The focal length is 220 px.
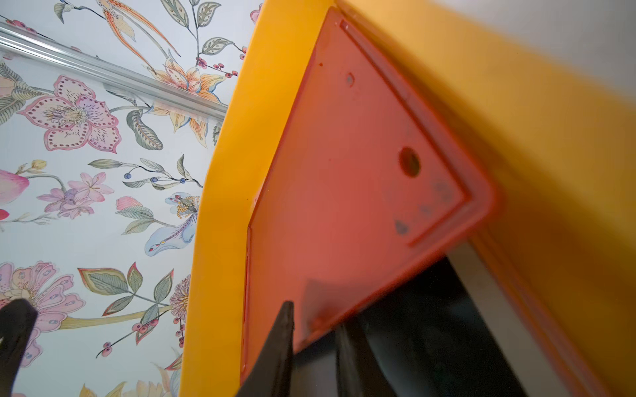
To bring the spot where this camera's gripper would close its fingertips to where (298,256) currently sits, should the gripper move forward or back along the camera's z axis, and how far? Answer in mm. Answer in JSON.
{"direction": "forward", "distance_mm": 34}

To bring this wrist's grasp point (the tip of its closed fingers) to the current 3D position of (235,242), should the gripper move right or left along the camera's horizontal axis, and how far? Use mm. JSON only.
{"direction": "left", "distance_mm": 80}

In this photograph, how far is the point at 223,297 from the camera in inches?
7.97

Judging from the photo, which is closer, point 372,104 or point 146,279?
point 372,104

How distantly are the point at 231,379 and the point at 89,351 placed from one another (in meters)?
0.39

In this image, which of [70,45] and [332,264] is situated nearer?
[332,264]

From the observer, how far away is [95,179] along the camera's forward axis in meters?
0.45

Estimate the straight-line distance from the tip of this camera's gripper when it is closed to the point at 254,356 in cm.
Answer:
10.1

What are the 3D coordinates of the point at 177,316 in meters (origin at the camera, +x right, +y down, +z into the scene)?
(-0.273, 0.241, 0.455)

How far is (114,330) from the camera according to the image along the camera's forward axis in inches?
15.74

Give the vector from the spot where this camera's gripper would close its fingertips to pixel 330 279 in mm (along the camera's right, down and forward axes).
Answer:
(8, -14, 4)

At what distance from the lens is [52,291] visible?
373 millimetres

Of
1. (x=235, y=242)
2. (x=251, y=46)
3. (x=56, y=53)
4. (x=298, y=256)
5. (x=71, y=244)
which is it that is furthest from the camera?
(x=56, y=53)

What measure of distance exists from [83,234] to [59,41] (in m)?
0.39

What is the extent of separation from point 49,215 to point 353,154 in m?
0.58

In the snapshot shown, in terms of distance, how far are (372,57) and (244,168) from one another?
0.18 meters

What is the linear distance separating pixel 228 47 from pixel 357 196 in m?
0.53

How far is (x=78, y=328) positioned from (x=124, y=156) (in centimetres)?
31.0

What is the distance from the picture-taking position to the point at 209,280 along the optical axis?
206 millimetres

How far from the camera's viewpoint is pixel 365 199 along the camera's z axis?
8.3 cm

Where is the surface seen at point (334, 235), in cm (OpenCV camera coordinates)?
(1.1, 1.9, 10.0)

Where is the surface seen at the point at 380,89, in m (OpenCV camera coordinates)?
(0.025, -0.033, 0.079)

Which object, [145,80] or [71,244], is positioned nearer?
[71,244]

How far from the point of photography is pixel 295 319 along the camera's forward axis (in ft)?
0.40

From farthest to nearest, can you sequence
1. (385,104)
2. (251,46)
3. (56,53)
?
1. (56,53)
2. (251,46)
3. (385,104)

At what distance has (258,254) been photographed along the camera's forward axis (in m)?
0.20

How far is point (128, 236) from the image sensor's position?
45.0 centimetres
